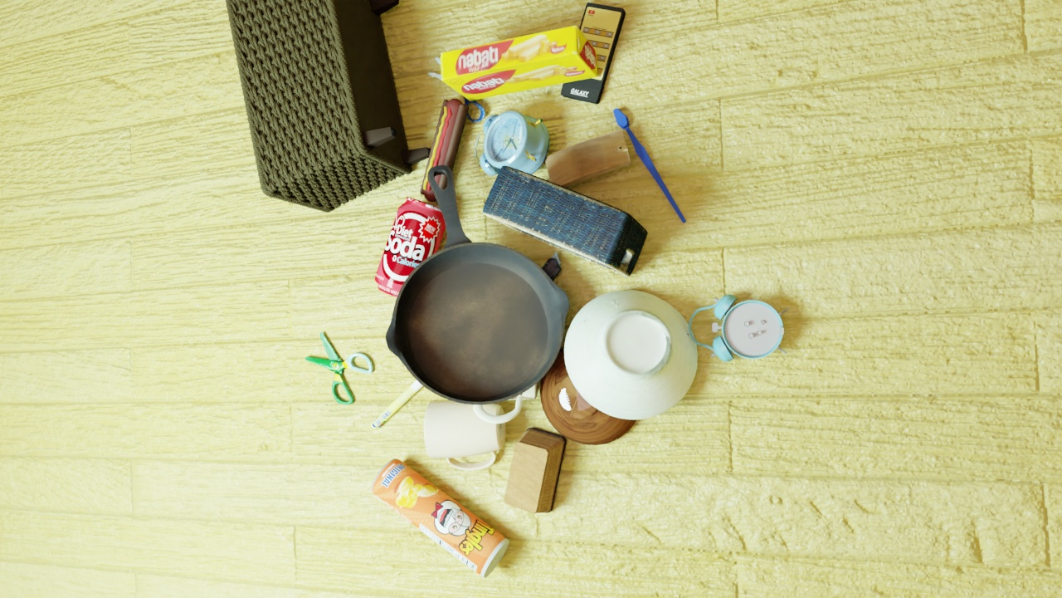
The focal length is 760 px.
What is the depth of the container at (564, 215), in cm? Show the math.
Edges: (491, 189), (641, 249)
Physical size across the view ≈ 21.5 cm
Size in pixels = √((641 - 491)² + (249 - 189)²) = 162 px
Depth = focal length × physical size / size in pixels = 760 × 21.5 / 162 = 100.9 cm
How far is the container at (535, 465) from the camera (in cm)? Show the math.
Edges: (543, 429), (526, 511)
Physical size across the view ≈ 11.6 cm
Size in pixels = √((543 - 526)² + (511 - 429)²) = 84 px
Depth = focal length × physical size / size in pixels = 760 × 11.6 / 84 = 105.0 cm
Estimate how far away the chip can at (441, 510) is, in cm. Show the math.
Edges: (380, 471), (499, 561)
Physical size across the view ≈ 21.8 cm
Size in pixels = √((499 - 380)² + (561 - 471)²) = 149 px
Depth = focal length × physical size / size in pixels = 760 × 21.8 / 149 = 111.2 cm
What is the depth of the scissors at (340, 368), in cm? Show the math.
Edges: (319, 334), (374, 367)
Physical size across the view ≈ 10.1 cm
Size in pixels = √((374 - 319)² + (367 - 334)²) = 64 px
Depth = focal length × physical size / size in pixels = 760 × 10.1 / 64 = 119.9 cm
